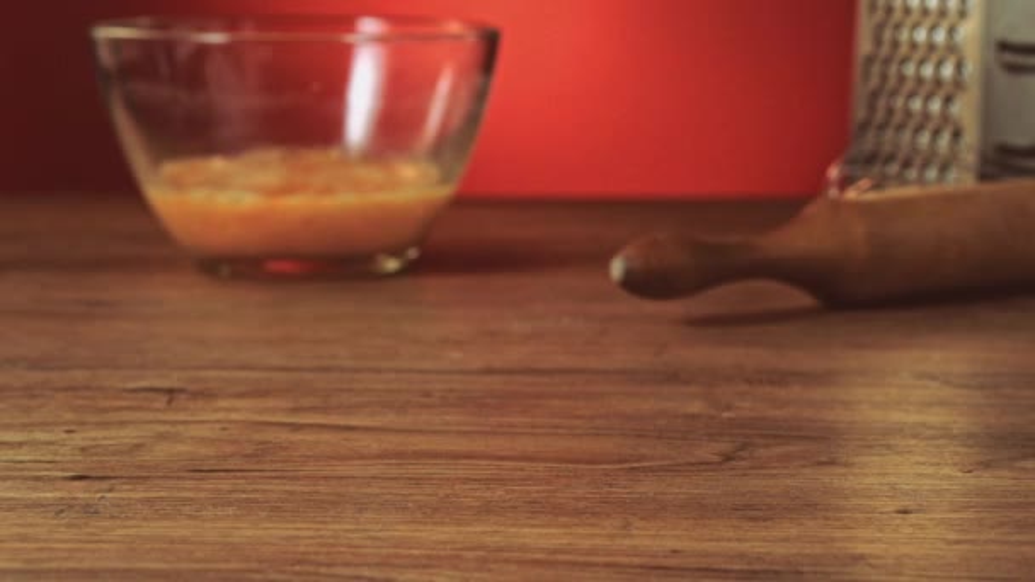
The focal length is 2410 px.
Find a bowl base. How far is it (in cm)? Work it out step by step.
Location: (308, 266)
Edges: (200, 269), (419, 256)
Span in pixels = sqrt((419 - 200)**2 + (269 - 256)**2) = 219 px
Real span ~ 10.5 cm
Depth = focal length * real span / span in pixels = 2410 * 10.5 / 219 = 115.5 cm
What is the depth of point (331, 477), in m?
0.83
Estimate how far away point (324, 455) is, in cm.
84.8
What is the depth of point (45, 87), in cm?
157.0
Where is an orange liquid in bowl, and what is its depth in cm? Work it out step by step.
Location: (295, 203)
Edges: (148, 199), (445, 203)
Span in pixels = sqrt((445 - 148)**2 + (203 - 199)**2) = 297 px
Real span ~ 13.9 cm
Depth = focal length * real span / span in pixels = 2410 * 13.9 / 297 = 112.8 cm
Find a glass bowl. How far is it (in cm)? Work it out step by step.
Location: (297, 131)
Edges: (116, 128), (474, 138)
Span in pixels = sqrt((474 - 116)**2 + (138 - 128)**2) = 358 px
Real span ~ 17.1 cm
Depth = focal length * real span / span in pixels = 2410 * 17.1 / 358 = 115.1 cm
